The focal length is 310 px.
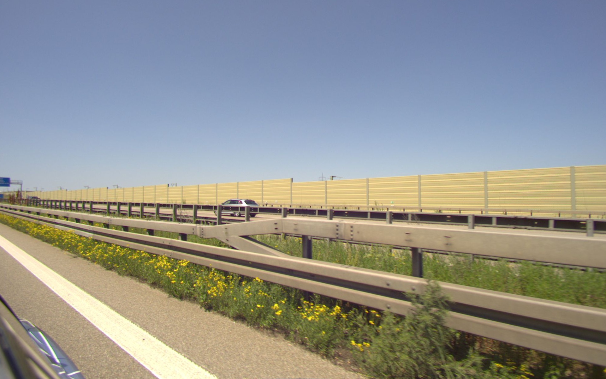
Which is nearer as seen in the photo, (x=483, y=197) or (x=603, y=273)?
(x=603, y=273)

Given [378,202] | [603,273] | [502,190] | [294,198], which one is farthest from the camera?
[294,198]

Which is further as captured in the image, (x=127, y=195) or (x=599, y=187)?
(x=127, y=195)

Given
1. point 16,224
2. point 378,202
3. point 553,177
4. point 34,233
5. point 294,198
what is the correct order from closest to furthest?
1. point 34,233
2. point 16,224
3. point 553,177
4. point 378,202
5. point 294,198

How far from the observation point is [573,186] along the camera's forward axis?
20.5 metres

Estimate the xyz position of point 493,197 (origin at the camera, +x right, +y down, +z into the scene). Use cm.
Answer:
(1452, 65, 2340)

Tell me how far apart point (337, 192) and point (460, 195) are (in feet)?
38.3

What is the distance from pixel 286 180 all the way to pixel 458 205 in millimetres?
18949

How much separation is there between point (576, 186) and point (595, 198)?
1165 millimetres

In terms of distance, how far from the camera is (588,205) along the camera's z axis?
785 inches

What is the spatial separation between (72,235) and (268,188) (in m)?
30.3

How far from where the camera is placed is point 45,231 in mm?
9854

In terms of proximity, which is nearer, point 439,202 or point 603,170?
point 603,170

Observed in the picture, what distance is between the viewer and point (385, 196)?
95.3 ft

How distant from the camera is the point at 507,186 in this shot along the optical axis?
2287 centimetres

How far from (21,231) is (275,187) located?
27362mm

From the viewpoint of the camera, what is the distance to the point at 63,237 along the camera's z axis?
9129 millimetres

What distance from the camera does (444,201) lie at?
84.3 ft

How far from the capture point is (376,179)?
29.8 m

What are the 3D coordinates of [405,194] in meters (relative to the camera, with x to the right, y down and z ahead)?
(9.50, 0.55, 27.82)

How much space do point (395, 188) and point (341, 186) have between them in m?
5.81

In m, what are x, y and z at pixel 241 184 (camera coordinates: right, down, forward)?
(-7.76, -0.54, 42.91)

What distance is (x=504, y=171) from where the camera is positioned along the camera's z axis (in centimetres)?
2296
